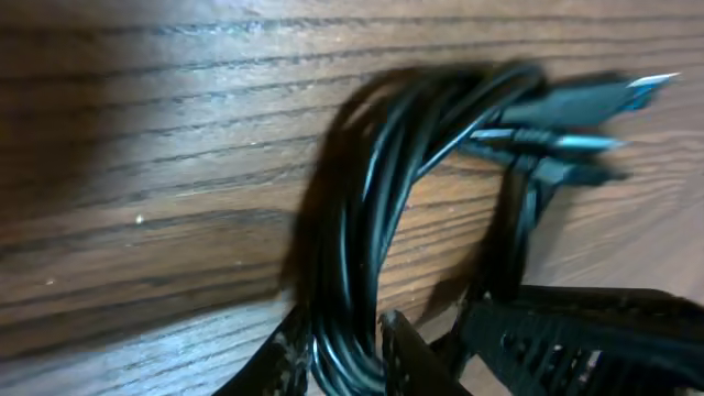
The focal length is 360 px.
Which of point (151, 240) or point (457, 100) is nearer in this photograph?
point (151, 240)

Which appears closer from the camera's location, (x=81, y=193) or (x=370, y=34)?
(x=81, y=193)

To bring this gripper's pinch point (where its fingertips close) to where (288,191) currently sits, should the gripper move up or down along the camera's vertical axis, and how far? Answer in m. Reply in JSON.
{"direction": "up", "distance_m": 0.036}

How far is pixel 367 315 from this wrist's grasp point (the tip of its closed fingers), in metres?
0.009

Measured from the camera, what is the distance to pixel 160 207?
0.077 m

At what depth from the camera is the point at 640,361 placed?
0.362ft

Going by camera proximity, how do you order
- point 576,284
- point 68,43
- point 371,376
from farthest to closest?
point 576,284, point 371,376, point 68,43

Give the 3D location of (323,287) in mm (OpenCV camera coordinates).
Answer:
(-8, 25, 100)

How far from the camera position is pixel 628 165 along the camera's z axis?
21.9 cm

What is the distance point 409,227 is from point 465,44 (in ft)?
0.200

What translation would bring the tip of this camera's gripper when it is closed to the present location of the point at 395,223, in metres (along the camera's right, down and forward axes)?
(0.013, -0.026, 0.009)

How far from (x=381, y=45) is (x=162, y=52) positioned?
0.172ft

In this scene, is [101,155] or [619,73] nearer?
[101,155]

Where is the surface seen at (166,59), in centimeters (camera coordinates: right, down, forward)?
(-3.6, -2.7, 6.8)

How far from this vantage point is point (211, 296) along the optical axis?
0.297ft

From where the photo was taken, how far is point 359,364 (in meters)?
0.107

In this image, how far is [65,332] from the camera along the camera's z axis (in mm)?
74

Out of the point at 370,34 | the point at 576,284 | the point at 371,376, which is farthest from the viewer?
the point at 576,284

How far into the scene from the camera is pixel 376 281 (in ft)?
0.337

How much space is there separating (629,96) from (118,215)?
0.222 m

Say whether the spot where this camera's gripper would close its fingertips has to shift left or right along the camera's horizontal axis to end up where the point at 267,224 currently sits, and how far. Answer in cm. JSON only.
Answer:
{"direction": "left", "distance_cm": 2.1}

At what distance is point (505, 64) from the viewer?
123 mm

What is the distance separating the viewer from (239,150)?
0.082m

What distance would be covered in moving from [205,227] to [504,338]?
110 mm

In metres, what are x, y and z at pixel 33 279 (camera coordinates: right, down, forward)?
(-0.062, 0.016, 0.068)
